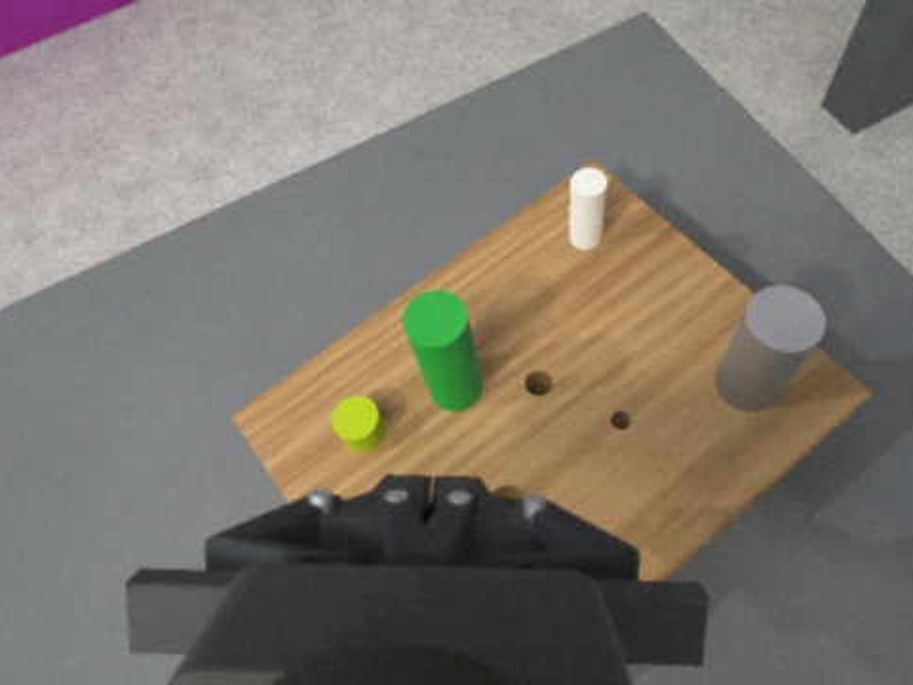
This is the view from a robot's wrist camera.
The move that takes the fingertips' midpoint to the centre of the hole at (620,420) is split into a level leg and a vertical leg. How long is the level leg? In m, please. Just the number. 0.068
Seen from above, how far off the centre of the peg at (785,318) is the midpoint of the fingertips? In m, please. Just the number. 0.110
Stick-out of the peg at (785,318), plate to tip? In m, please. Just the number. 0.044
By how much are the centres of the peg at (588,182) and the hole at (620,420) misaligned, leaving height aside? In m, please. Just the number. 0.075
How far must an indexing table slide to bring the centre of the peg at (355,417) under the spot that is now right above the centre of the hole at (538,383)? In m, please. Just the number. 0.062
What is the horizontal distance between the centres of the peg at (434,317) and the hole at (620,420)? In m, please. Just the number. 0.057
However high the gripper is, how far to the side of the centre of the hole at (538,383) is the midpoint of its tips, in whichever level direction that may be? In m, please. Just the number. 0.064
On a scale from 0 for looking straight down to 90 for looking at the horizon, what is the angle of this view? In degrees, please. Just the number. 28
